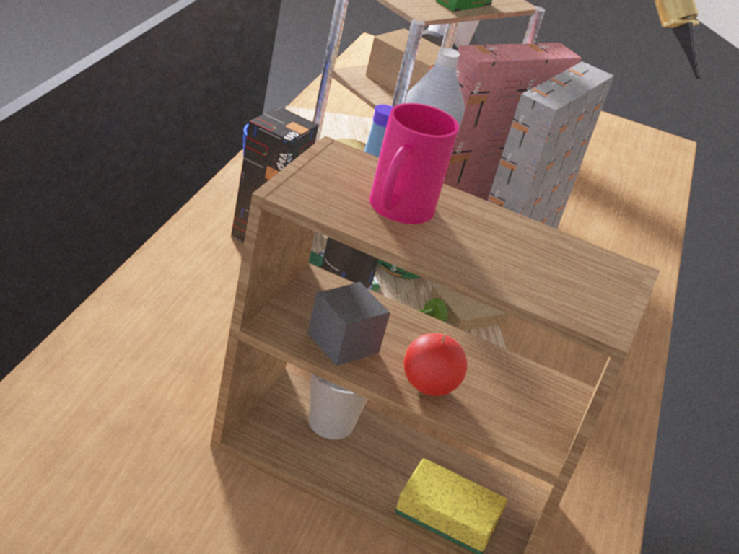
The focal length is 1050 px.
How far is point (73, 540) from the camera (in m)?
1.06
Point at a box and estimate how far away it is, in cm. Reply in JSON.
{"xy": [549, 143], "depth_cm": 148.3}
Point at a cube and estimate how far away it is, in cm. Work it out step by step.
Position in the image: (348, 323)
Endpoints: (340, 287), (357, 358)
Apparent size = √((357 - 340)² + (358 - 287)²) = 73 px
Real size ≈ 7.7 cm
Depth = focal length × real size / apparent size = 1050 × 7.7 / 73 = 110.8 cm
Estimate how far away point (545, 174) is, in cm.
153.9
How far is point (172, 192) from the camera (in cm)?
213.0
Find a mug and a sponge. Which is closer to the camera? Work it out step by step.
Mug: at (413, 163), depth ≈ 99.0 cm
Sponge: at (451, 506), depth ≈ 114.7 cm
Comparison: 99.0 < 114.7
Closer to the camera: mug
